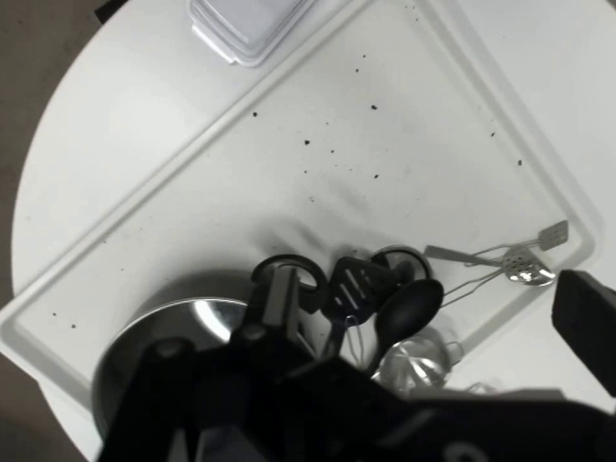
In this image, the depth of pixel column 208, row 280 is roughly 23 inches.
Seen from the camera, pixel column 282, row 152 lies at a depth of 22 inches.
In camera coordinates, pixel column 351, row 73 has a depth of 22 inches.
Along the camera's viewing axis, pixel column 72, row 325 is 24 inches out.
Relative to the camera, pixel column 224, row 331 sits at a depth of 24 inches.
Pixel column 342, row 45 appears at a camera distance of 21 inches.
